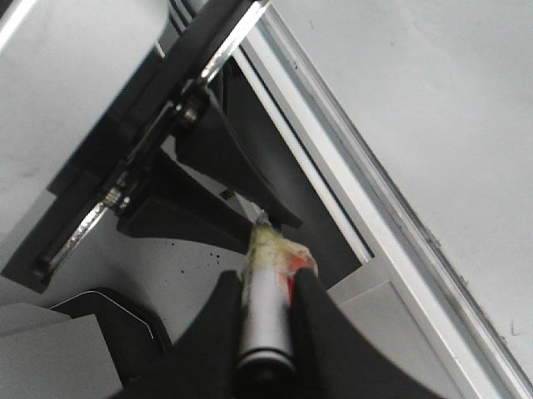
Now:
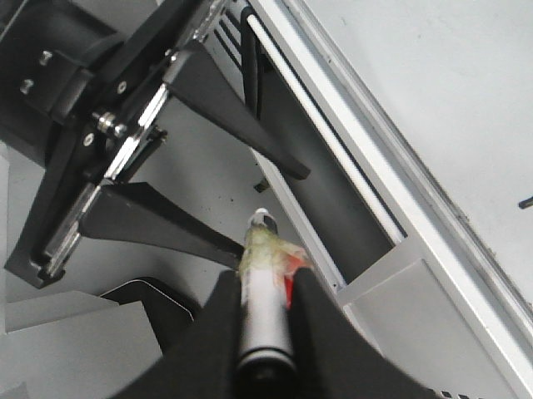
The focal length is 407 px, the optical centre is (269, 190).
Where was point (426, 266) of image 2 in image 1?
[393, 289]
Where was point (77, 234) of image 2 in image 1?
moved
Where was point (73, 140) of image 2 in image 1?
moved
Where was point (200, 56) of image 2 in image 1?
moved
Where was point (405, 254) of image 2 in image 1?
[372, 275]
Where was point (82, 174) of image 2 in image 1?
moved
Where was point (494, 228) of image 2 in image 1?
[467, 255]
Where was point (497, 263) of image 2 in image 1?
[469, 293]
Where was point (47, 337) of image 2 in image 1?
out of view
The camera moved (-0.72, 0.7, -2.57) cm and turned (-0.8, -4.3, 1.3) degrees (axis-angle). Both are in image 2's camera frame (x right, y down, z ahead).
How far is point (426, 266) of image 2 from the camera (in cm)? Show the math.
Same point in image 1: (393, 289)
Lens distortion: small
Without the rotation = (393, 289) rotated by (0.8, 4.3, -1.3) degrees = (429, 282)
Parallax in y = 282 - 266 = 16 px
Pixels from centre = 282 - 190 = 92 px
Depth = (focal length × move down - pixels from centre × move ahead) / parallax = (407 × 0.7 - 92 × (-2.57)) / 16 = (284.9 - (-236.44)) / 16 = 521.34 / 16 = 32.6 cm
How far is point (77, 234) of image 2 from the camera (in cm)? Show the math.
Same point in image 1: it moved, so can't triangulate
Estimated depth ≈ 17.5 cm
